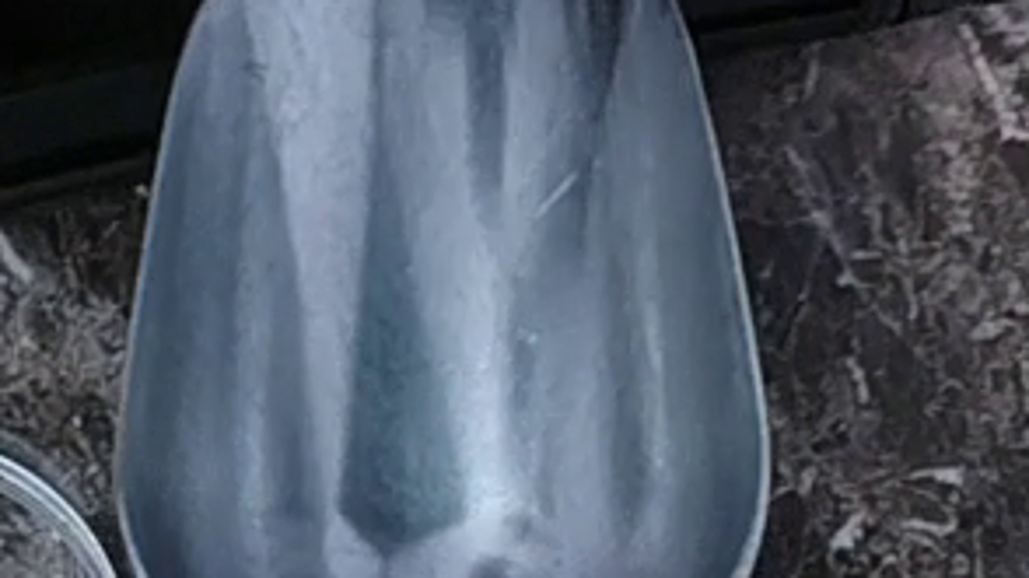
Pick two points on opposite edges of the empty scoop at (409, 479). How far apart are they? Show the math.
True span ~ 5.8 cm
Edges: (120, 479), (764, 479)
Span in the image = 764 - 120 = 644 px
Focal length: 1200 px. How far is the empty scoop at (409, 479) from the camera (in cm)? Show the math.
Distance = focal length * true span / span in the image = 1200 * 5.8 / 644 = 10.8 cm
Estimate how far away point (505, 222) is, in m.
0.12
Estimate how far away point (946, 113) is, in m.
0.36
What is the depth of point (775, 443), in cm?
33.0
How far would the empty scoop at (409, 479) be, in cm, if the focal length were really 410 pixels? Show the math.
Distance = focal length * true span / span in the image = 410 * 5.8 / 644 = 3.7 cm
